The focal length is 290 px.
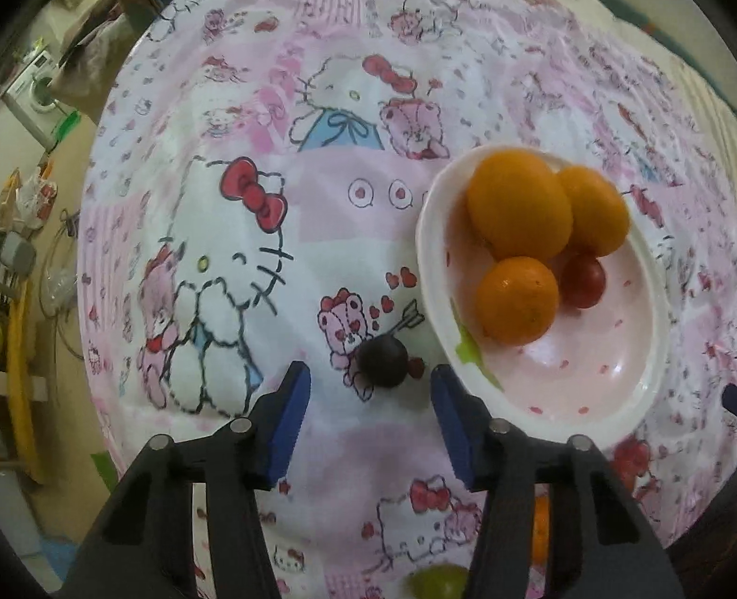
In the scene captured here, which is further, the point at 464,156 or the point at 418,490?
the point at 464,156

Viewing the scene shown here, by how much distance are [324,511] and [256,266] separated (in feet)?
0.390

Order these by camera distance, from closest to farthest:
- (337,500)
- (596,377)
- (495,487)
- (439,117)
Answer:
(495,487) → (337,500) → (596,377) → (439,117)

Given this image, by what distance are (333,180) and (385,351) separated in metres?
0.096

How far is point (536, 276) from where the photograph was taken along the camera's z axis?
117 millimetres

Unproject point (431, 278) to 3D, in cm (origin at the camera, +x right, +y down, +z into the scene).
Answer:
(2.9, -0.9, 12.9)

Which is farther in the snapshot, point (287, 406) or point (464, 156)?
point (464, 156)

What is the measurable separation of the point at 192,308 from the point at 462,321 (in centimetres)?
12.8

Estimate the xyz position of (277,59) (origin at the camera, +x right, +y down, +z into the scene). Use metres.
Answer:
(-0.081, -0.212, 0.183)

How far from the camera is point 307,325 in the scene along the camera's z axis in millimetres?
132

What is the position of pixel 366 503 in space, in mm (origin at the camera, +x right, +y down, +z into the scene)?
(-1, 95, 112)

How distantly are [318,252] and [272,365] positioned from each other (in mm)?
59

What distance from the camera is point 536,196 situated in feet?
0.377

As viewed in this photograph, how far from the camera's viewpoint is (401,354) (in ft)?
0.412

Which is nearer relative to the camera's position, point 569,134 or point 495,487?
point 495,487

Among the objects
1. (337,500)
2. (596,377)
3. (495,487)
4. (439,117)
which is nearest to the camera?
(495,487)

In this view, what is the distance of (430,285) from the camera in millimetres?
127

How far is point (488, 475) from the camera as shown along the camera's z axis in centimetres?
6.0

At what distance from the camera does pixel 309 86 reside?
0.176m

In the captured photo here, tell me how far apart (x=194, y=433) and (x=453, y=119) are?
250mm

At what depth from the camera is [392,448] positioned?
0.409 feet

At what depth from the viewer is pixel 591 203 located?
0.124 m

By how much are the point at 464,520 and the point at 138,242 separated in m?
0.253
